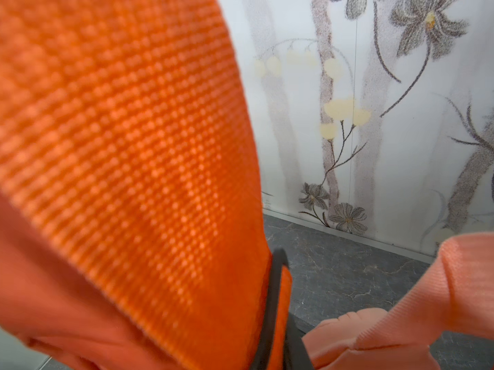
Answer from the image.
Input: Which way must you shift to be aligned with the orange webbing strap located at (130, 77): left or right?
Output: left
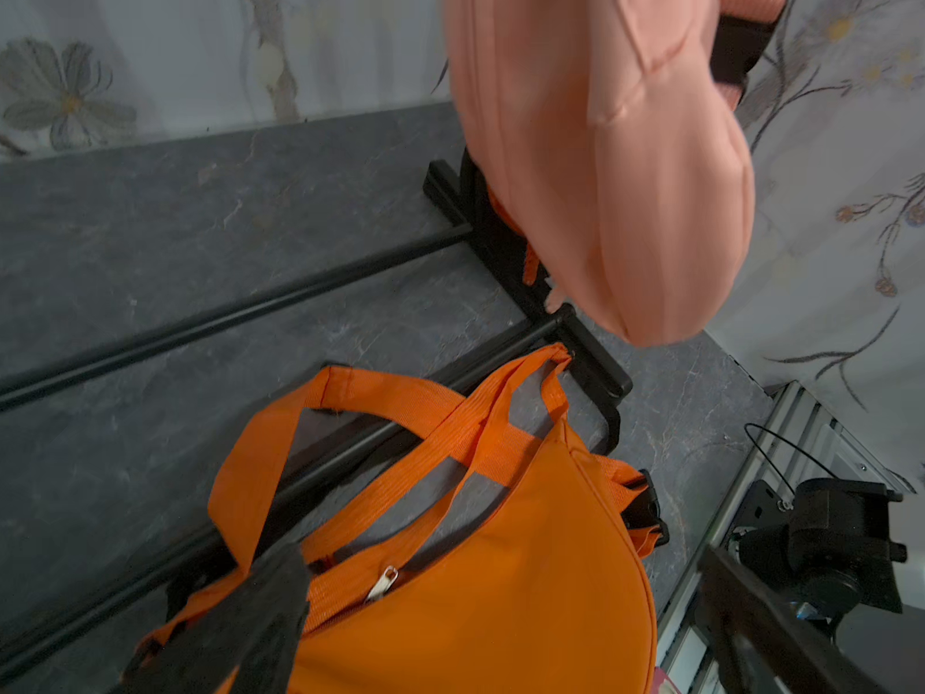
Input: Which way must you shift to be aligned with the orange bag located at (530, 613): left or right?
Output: right
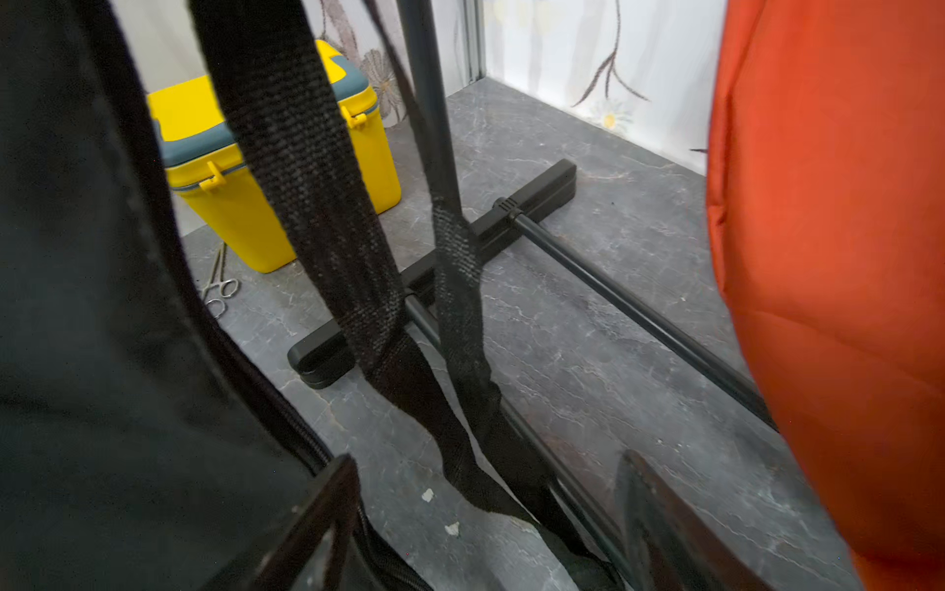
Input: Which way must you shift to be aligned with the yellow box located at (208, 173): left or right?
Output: left
